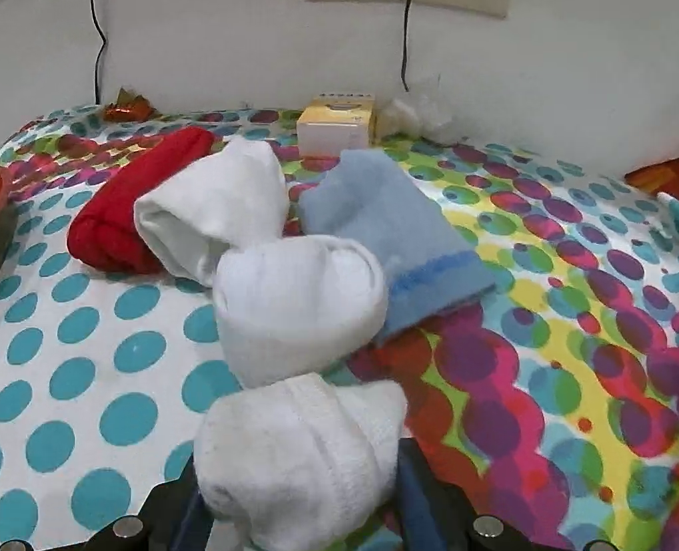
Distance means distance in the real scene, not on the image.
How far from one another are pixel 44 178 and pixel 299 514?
390 mm

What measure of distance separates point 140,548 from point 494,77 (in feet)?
1.187

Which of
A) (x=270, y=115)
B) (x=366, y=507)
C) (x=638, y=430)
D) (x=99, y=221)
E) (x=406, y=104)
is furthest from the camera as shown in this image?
(x=270, y=115)

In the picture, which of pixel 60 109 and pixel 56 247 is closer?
pixel 56 247

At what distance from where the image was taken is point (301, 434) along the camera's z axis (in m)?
0.089

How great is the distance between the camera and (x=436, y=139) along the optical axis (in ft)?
0.995

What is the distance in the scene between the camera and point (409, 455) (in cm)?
9.7

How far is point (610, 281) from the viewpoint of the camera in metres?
0.192

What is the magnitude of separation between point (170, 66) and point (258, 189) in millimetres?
305

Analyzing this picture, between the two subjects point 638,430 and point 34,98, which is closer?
point 638,430

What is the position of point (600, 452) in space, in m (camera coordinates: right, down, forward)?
(0.099, 0.060, 0.119)

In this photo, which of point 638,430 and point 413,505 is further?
point 638,430

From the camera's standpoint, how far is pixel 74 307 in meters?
0.177

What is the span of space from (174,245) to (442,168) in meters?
0.192

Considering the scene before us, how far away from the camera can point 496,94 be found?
302mm

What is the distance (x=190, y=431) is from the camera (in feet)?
0.422

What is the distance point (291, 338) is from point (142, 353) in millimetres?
86

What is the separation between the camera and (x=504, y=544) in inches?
2.44

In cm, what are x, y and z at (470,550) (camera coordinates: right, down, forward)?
(2.7, 5.2, 6.4)

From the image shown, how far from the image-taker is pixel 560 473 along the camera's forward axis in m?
0.115

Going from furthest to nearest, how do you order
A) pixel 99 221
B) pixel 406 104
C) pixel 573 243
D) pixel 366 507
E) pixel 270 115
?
1. pixel 270 115
2. pixel 406 104
3. pixel 573 243
4. pixel 99 221
5. pixel 366 507

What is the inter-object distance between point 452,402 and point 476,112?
27.0 centimetres

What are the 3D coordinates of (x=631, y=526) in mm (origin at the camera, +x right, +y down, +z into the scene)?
(105, 80, 95)
